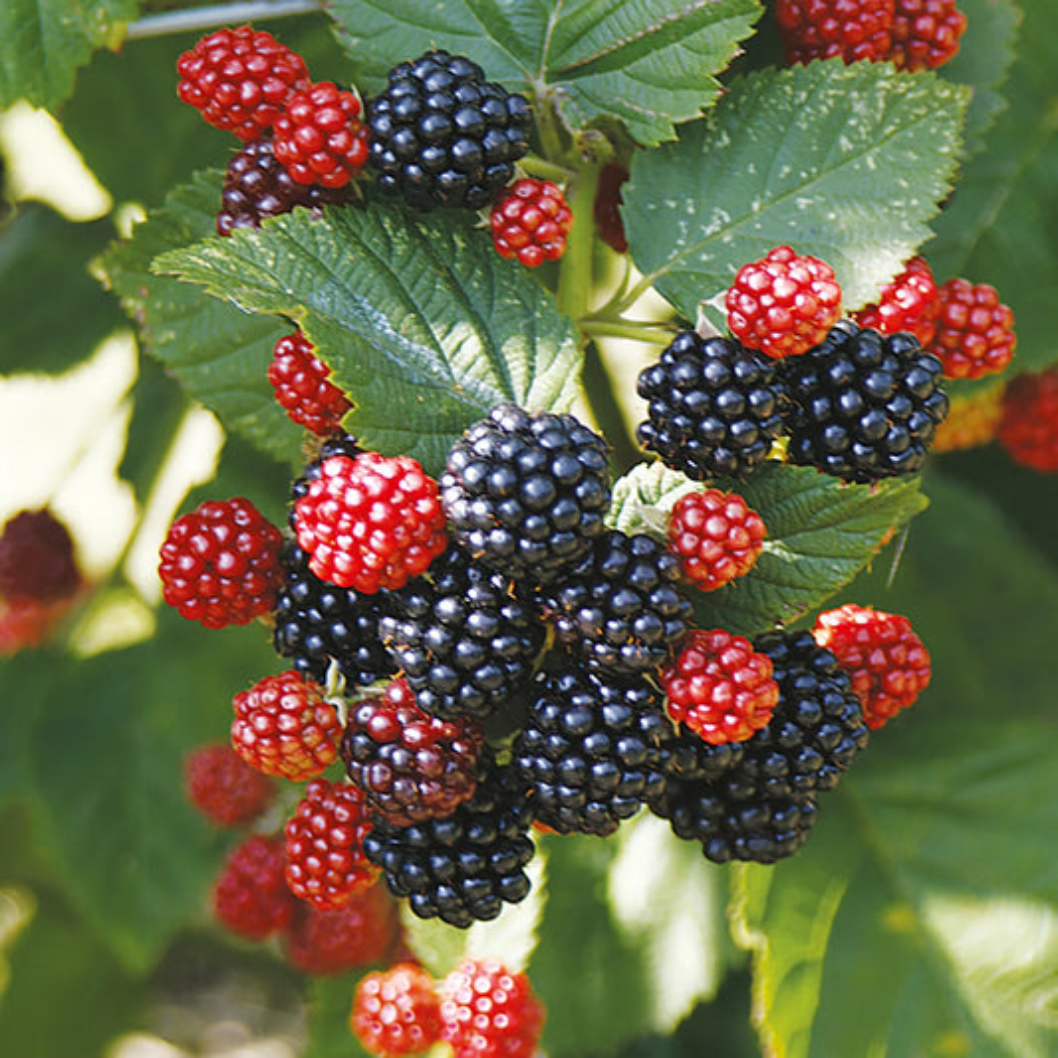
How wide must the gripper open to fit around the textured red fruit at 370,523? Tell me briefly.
0.019 metres wide.
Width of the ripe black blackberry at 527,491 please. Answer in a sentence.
It measures about 0.021 metres.
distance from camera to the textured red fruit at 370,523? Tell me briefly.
0.233 metres from the camera.
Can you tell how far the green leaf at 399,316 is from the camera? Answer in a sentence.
It's 0.258 metres away.
